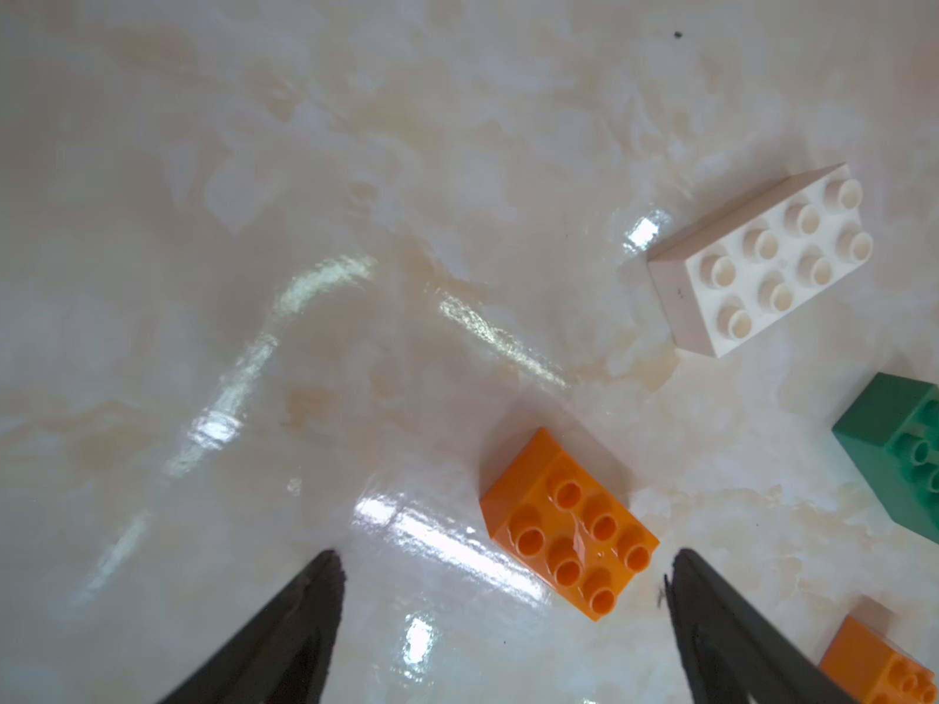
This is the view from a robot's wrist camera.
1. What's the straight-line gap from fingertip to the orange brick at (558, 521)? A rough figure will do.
1 in
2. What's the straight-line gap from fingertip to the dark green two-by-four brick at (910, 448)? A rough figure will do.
6 in
